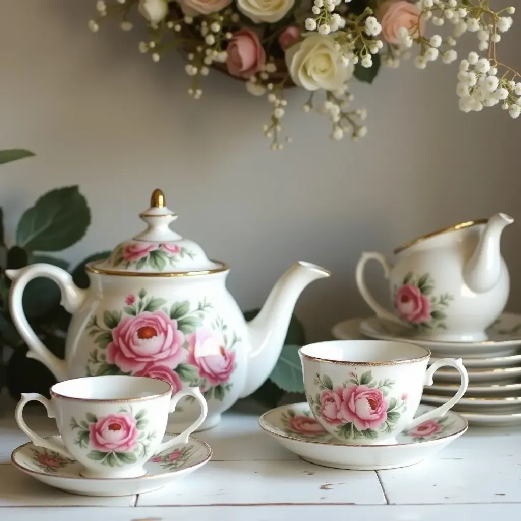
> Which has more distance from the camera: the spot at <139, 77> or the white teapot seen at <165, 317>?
The spot at <139, 77>.
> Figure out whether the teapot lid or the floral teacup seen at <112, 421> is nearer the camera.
The floral teacup.
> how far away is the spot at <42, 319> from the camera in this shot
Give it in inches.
40.7 inches.
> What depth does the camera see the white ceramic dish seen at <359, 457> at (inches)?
32.6 inches.
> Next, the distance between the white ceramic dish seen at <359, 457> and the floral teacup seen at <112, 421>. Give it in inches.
6.8 inches.
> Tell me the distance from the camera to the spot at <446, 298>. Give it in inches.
37.9 inches.
